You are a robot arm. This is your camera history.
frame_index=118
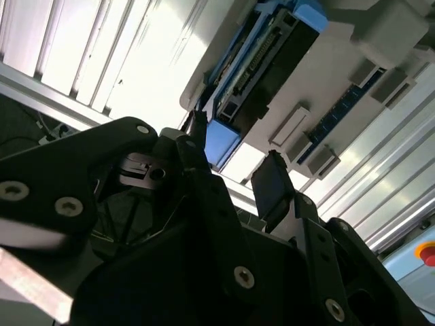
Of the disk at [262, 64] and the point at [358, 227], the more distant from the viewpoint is the point at [358, 227].
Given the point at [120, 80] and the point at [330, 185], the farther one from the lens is the point at [330, 185].
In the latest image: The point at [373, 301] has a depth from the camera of 9 cm.
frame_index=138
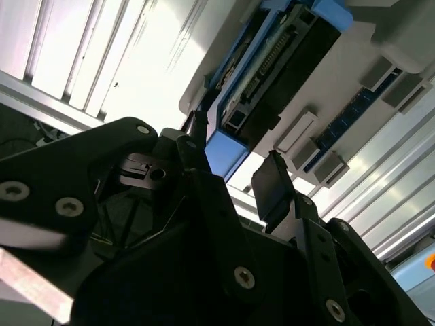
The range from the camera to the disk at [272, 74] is 13 cm.
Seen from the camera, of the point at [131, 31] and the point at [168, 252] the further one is the point at [131, 31].
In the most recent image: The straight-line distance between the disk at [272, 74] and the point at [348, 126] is 18 cm.
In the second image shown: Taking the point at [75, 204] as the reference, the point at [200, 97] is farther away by 20 cm.
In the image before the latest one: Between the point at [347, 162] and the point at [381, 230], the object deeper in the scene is the point at [381, 230].
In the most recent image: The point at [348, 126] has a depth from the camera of 27 cm.
